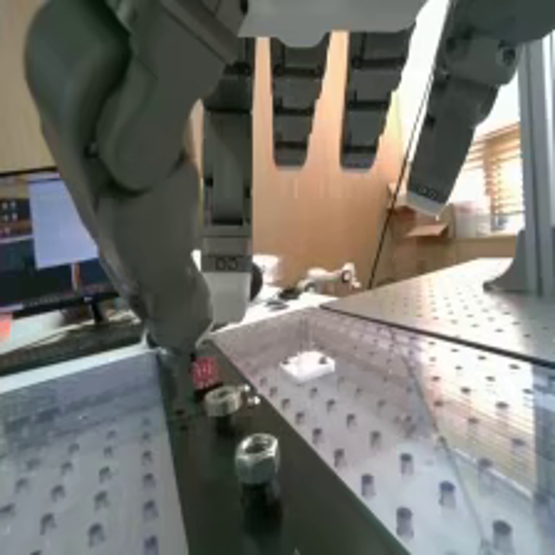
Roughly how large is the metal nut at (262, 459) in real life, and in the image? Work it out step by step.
Physical size ≈ 1.9 cm
Opposite edges: (236, 459), (278, 459)
Size in pixels = 278 - 236 = 42 px
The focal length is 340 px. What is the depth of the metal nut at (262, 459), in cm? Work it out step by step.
Depth = focal length × physical size / size in pixels = 340 × 1.9 / 42 = 15.4 cm
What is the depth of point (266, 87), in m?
2.883
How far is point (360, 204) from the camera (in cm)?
331.2
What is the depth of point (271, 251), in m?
2.860
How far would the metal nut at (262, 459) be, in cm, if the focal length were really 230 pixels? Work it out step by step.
Depth = focal length × physical size / size in pixels = 230 × 1.9 / 42 = 10.4 cm
